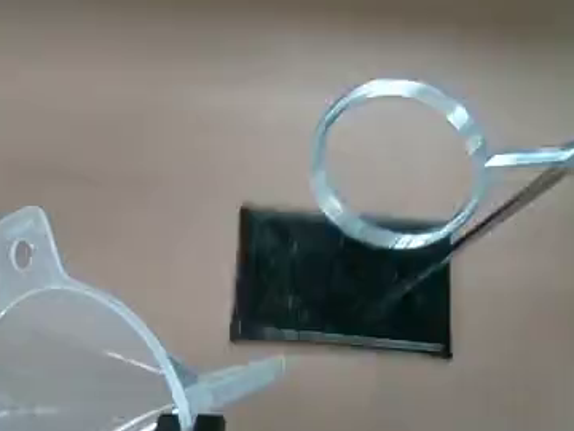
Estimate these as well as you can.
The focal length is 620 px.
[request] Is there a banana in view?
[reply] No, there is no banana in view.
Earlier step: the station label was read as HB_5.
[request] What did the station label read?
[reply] The station label read HB_5.
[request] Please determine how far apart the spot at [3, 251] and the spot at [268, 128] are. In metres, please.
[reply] 0.472 m
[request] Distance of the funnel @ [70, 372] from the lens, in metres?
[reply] 0.207 m
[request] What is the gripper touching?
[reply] The gripper seems to be holding the clear plastic funnel at the bottom edge.
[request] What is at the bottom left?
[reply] a clear plastic funnel
